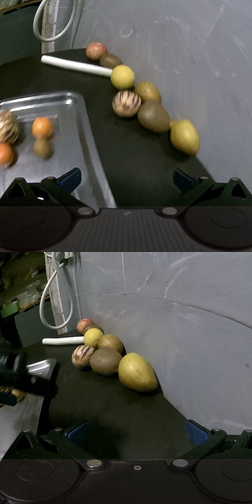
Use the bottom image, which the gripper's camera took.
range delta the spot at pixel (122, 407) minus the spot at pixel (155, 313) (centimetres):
3.6
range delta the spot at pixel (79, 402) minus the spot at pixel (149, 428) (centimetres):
5.1
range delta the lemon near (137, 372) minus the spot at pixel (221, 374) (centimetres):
9.1
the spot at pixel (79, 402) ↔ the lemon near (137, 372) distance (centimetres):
10.7
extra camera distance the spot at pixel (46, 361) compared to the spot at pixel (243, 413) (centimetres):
23.1
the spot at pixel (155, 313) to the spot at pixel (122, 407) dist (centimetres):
14.3
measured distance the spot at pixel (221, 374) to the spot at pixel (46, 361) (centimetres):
36.7
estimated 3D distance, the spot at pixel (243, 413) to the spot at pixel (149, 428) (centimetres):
11.7
